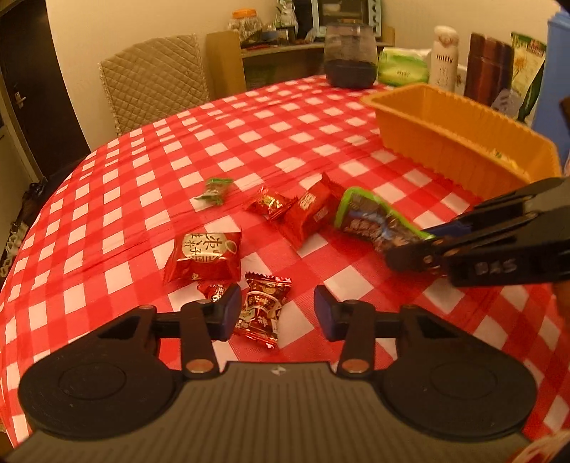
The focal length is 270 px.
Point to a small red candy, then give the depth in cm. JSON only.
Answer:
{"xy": [262, 308], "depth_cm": 16.6}

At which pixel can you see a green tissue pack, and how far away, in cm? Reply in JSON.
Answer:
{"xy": [403, 69], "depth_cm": 54.1}

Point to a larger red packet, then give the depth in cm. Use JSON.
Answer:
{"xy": [203, 258], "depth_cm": 18.9}

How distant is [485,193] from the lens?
0.230 m

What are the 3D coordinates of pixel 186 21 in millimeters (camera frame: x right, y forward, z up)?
(-429, 933, 965)

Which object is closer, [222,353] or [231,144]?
[222,353]

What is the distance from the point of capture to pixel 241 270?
209mm

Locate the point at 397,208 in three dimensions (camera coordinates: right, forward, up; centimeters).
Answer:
(11.8, 24.3, 1.6)

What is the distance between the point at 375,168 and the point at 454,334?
258 millimetres

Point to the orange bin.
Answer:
(460, 137)

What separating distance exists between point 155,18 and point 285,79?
2.631 feet

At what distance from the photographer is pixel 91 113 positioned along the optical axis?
96.8 cm

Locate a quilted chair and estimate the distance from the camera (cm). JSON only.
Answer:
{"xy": [155, 91], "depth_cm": 90.5}

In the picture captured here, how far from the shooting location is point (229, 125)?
0.419 m

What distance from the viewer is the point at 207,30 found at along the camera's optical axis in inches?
39.61

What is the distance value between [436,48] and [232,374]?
67.1cm

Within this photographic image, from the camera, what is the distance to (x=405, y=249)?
0.165 meters

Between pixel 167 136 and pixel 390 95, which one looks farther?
pixel 167 136

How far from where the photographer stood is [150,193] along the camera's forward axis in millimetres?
303

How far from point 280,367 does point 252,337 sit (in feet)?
0.350

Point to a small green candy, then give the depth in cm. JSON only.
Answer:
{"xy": [214, 191], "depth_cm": 26.6}

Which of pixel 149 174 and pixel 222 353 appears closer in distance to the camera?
pixel 222 353

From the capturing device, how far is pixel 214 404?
4.6 cm
